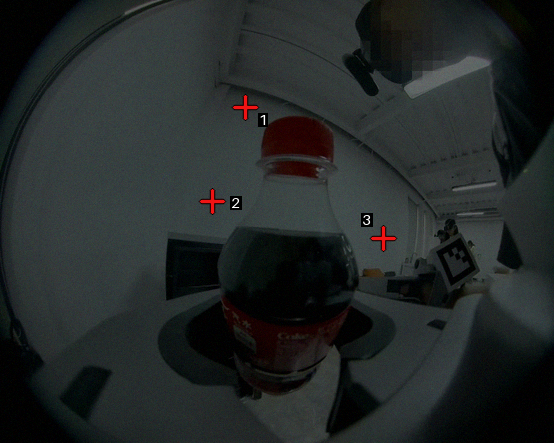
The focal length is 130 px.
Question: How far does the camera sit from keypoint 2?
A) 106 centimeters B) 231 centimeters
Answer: A

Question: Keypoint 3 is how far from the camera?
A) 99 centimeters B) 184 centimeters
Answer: B

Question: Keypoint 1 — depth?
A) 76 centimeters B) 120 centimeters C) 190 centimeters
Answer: B

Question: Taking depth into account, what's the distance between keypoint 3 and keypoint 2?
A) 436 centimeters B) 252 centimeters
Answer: B

